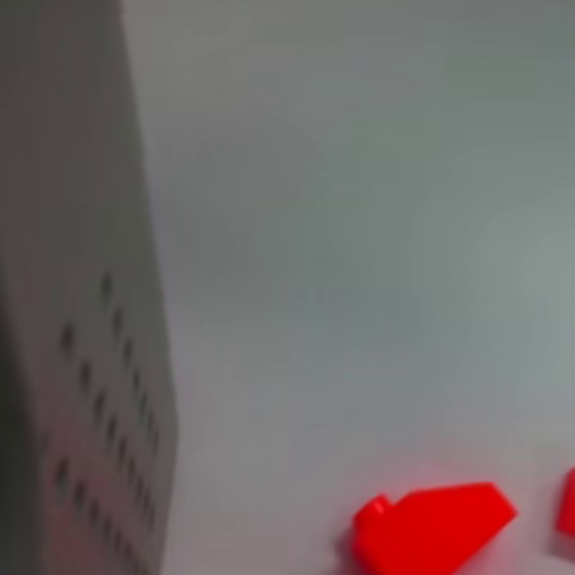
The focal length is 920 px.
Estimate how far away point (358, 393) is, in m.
0.22
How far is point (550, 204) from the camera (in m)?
0.26
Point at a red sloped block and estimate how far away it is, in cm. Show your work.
Location: (412, 542)
Opposite edges: (400, 500), (459, 566)
Span in the image = √((459 − 400)² + (566 − 500)²) = 89 px
Actual span ≈ 1.9 cm
Depth = focal length × actual span / span in the image = 920 × 1.9 / 89 = 19.6 cm
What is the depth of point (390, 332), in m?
0.23
